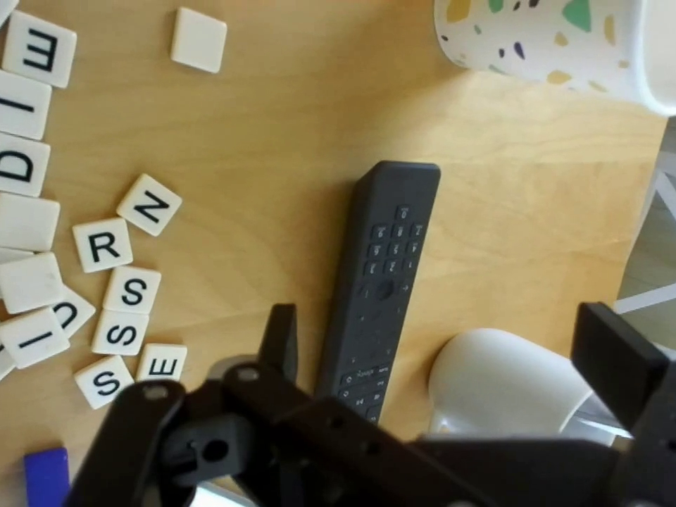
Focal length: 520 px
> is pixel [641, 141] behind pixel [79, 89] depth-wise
yep
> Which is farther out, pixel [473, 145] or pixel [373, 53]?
pixel [473, 145]
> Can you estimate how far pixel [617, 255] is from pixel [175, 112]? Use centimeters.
41.9
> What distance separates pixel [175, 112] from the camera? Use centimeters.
20.5
